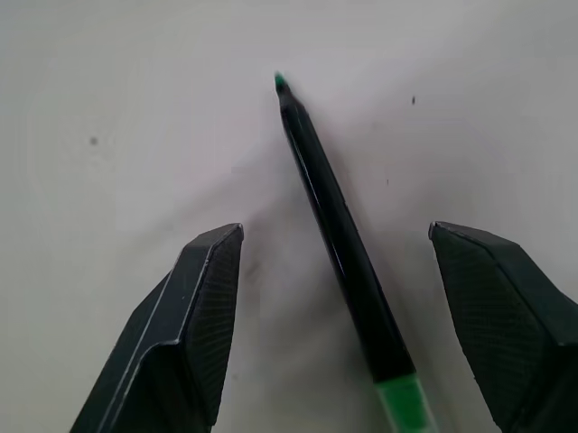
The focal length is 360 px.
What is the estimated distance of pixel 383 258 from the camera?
0.364ft

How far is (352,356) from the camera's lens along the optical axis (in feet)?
0.333

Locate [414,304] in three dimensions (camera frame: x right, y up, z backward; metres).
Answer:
(0.038, -0.026, -0.105)

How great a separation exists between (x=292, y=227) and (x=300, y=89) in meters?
0.053

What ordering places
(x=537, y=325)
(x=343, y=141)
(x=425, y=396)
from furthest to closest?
(x=343, y=141), (x=425, y=396), (x=537, y=325)

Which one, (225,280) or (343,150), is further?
(343,150)

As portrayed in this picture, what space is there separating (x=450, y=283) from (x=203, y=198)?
0.081 m

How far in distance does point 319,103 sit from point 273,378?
0.309 ft

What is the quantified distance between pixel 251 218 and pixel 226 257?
0.038m

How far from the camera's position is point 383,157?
0.125 metres

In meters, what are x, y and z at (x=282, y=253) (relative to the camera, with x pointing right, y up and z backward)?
(-0.001, -0.012, -0.114)

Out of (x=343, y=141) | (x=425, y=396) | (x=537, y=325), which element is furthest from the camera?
(x=343, y=141)

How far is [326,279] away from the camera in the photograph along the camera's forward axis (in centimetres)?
11.0

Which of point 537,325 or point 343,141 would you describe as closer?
point 537,325

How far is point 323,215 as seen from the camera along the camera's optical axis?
109 mm

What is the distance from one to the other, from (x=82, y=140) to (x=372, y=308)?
12.5 centimetres

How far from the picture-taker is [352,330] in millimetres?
104

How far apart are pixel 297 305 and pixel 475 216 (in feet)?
0.208

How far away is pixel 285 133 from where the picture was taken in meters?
0.120

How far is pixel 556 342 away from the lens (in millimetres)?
55

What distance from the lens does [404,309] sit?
0.344 feet

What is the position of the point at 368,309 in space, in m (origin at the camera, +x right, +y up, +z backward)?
(0.023, -0.025, -0.096)

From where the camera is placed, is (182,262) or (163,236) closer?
(182,262)
